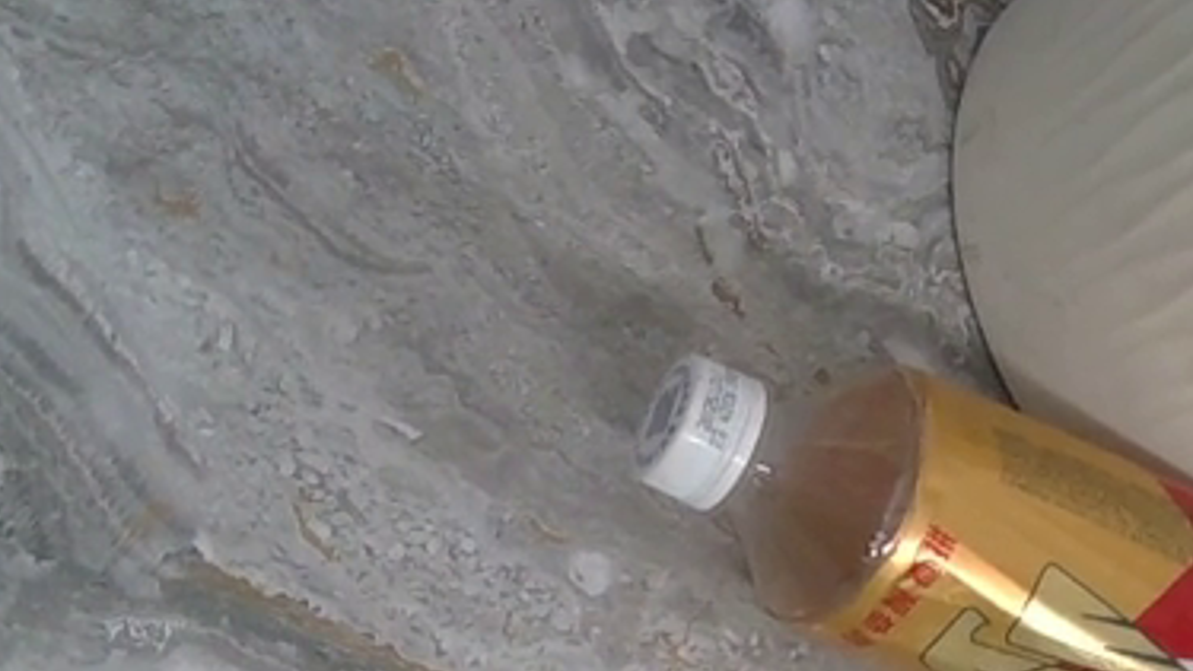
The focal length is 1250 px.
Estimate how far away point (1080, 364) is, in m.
0.325
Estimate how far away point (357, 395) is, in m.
0.273
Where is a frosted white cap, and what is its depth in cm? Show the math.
Pixel: (704, 421)
Edges: (671, 493), (732, 370)
Size in pixels = sqrt((732 - 671)**2 + (493 - 370)**2) = 137 px
Physical size ~ 2.9 cm
Distance from the camera = focal length * physical size / size in pixels = 1250 * 2.9 / 137 = 26.5 cm
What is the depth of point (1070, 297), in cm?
32.1
